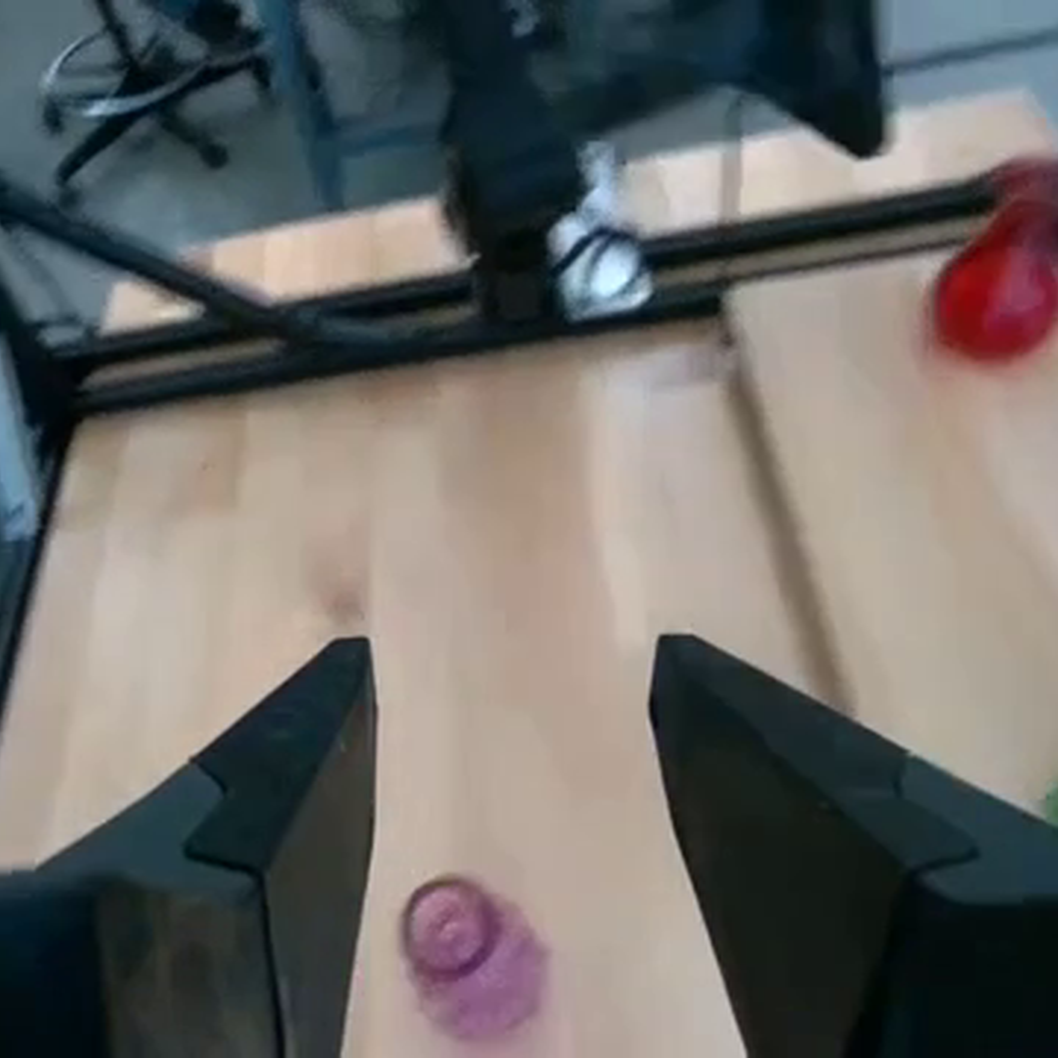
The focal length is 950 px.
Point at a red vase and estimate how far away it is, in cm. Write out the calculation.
Pixel: (1003, 292)
Edges: (994, 358), (1012, 162)
Span in the image = √((1012 - 994)² + (358 - 162)²) = 197 px
Physical span ≈ 10.5 cm
Distance = focal length × physical span / span in the image = 950 × 10.5 / 197 = 50.6 cm
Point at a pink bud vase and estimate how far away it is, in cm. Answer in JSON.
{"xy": [474, 950], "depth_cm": 35.4}
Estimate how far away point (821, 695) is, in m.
0.493
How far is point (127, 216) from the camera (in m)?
2.420
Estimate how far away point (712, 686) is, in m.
0.088
